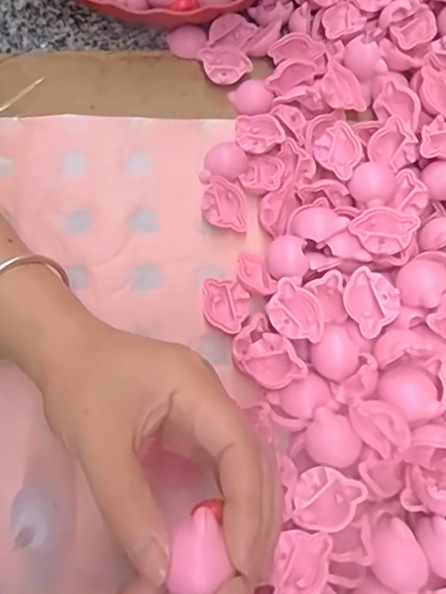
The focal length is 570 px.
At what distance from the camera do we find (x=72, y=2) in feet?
1.279

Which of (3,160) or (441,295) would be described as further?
(3,160)

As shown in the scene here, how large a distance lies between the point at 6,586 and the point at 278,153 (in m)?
0.291

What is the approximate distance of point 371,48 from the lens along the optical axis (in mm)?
359

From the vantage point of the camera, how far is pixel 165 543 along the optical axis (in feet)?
0.747

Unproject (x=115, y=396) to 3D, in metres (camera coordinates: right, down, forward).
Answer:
(-0.044, 0.039, 0.237)

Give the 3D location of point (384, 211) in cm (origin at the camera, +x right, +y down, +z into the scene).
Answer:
(9.2, -5.2, 34.3)

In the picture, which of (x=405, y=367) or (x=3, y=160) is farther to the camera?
(x=3, y=160)

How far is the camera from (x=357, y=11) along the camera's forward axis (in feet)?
1.271

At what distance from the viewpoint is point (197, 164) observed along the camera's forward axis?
1.212 ft

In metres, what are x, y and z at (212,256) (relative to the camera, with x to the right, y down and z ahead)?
(-0.007, -0.027, 0.365)

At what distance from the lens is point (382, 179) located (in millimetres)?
360

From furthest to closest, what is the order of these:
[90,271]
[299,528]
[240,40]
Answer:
[240,40] > [90,271] > [299,528]

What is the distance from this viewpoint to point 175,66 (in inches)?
15.14

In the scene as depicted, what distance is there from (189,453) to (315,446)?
0.066 m

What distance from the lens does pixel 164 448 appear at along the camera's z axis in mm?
327

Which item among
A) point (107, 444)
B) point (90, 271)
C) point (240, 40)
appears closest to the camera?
point (107, 444)

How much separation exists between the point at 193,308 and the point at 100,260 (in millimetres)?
65

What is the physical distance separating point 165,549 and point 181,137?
247 mm

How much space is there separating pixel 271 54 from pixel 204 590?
316 mm

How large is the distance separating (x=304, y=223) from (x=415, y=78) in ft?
0.406

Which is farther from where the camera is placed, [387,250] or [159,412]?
[387,250]

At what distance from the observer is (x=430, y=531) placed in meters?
0.312
